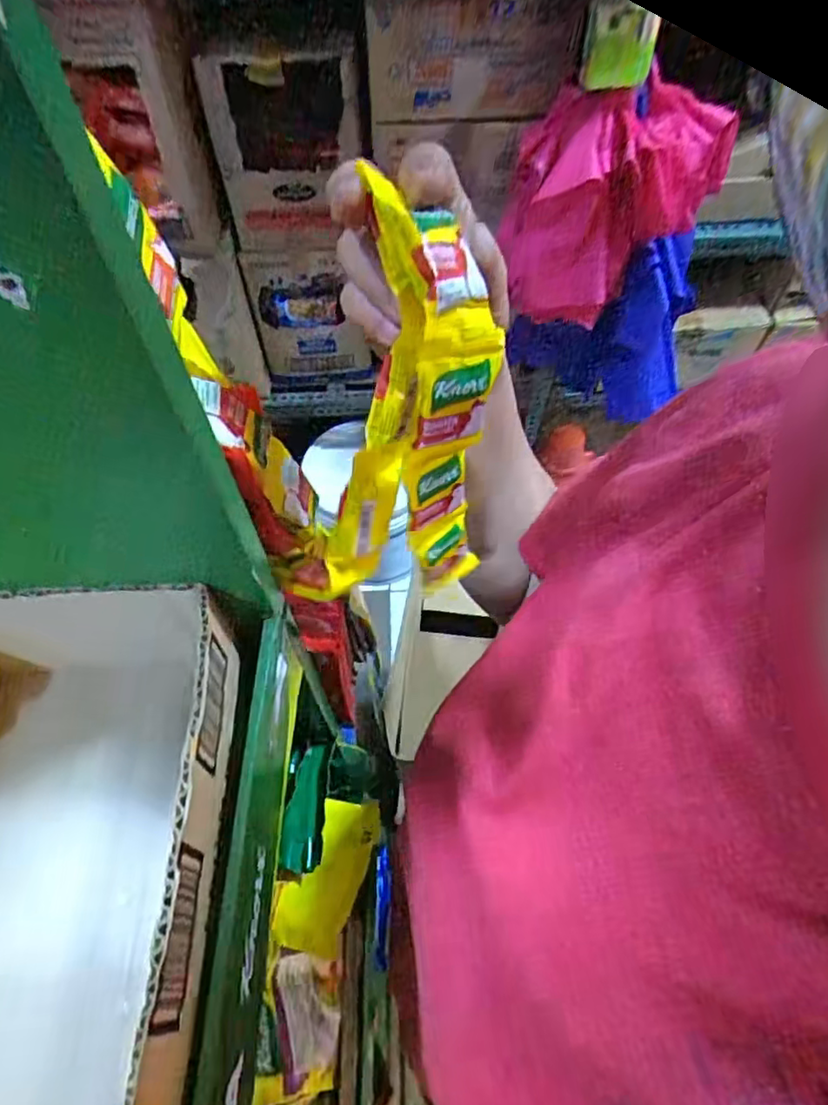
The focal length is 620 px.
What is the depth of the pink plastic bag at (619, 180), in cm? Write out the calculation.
Endpoints: (710, 102), (518, 315)
True size ≈ 40.3 cm
Size in the image = √((710 − 518)² + (315 − 102)²) = 287 px
Distance = focal length × true size / size in the image = 620 × 40.3 / 287 = 87.1 cm
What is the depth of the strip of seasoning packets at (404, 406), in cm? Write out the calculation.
Endpoints: (385, 176), (302, 598)
True size ≈ 19.0 cm
Size in the image = √((385 − 302)² + (598 − 176)²) = 430 px
Distance = focal length × true size / size in the image = 620 × 19.0 / 430 = 27.4 cm
